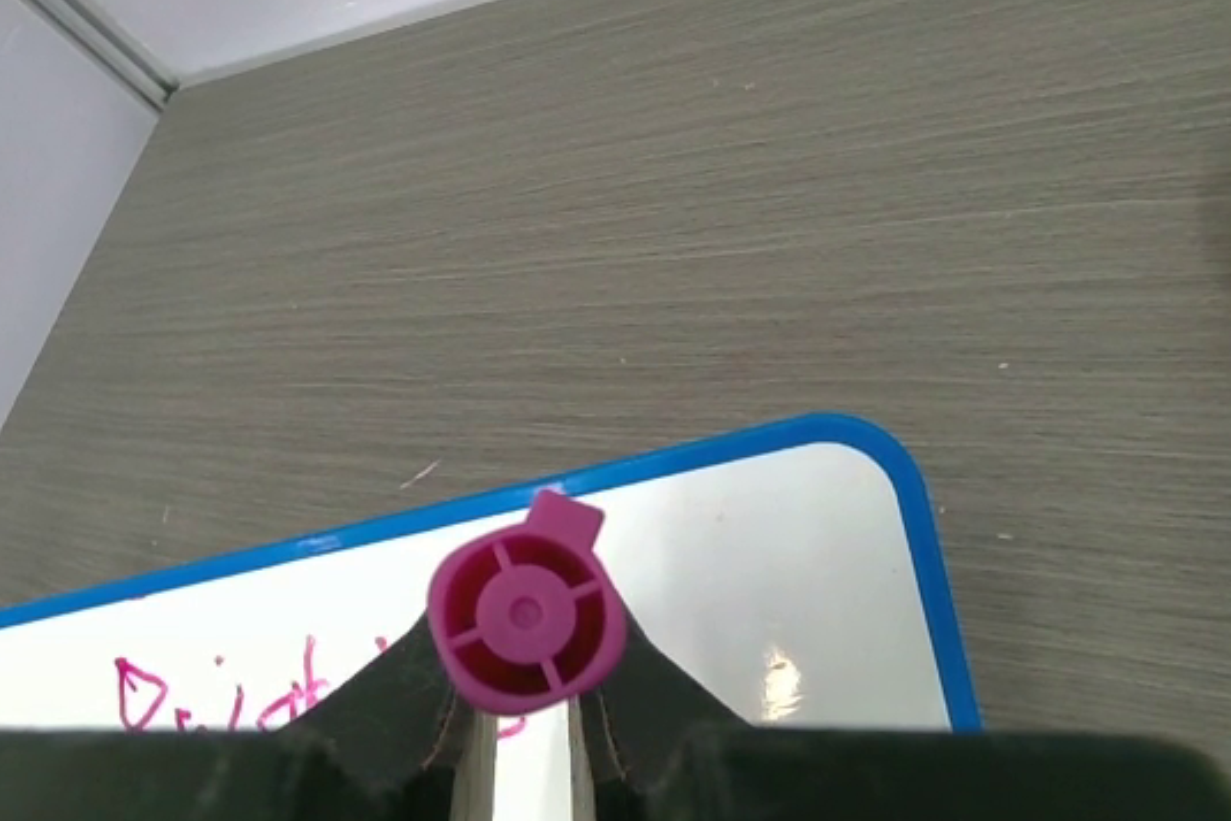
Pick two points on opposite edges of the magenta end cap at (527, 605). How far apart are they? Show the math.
Actual size ≈ 1.6 cm
Edge pixels: (502, 529), (559, 700)
Apparent size = √((559 - 502)² + (700 - 529)²) = 180 px
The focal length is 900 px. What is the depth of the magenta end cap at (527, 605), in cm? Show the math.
Distance = focal length · actual size / apparent size = 900 · 1.6 / 180 = 8.0 cm
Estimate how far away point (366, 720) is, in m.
0.08
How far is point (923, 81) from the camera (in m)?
0.38
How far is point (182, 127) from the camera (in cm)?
71.9
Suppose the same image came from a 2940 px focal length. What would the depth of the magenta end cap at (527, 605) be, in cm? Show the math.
Distance = focal length · actual size / apparent size = 2940 · 1.6 / 180 = 26.1 cm
